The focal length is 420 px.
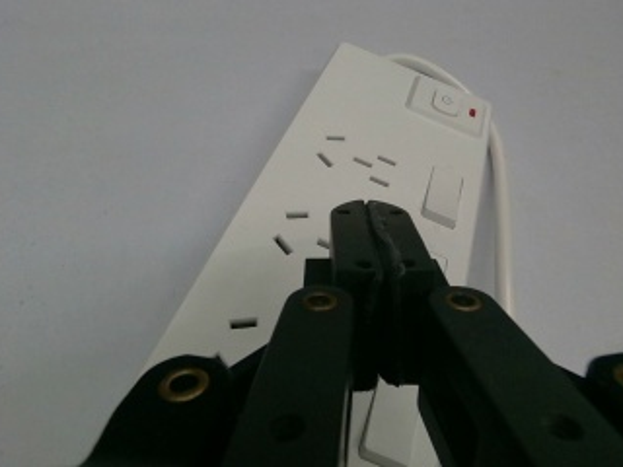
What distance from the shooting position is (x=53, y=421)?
0.13 metres

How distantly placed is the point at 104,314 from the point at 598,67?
0.36 m

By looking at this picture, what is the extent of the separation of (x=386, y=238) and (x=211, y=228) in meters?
0.10

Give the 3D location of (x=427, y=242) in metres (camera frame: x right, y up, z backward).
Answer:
(0.043, -0.003, -0.154)

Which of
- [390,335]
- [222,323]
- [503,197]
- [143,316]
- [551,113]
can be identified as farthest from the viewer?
[551,113]

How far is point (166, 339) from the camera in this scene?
12.0 cm

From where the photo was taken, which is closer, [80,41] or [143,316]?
[143,316]

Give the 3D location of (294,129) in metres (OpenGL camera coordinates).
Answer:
(-0.006, 0.043, -0.174)

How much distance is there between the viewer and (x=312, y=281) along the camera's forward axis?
8.8cm

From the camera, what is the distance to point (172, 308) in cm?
15.2

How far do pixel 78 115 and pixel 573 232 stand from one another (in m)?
0.24

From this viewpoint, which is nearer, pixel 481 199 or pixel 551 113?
pixel 481 199

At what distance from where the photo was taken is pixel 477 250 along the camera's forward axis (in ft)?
0.62

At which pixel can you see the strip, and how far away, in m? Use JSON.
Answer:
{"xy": [353, 166], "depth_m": 0.168}

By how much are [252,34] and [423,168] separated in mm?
138

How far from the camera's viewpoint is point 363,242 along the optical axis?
0.295ft

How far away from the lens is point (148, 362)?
0.12 m

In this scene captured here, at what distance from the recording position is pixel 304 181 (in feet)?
0.52
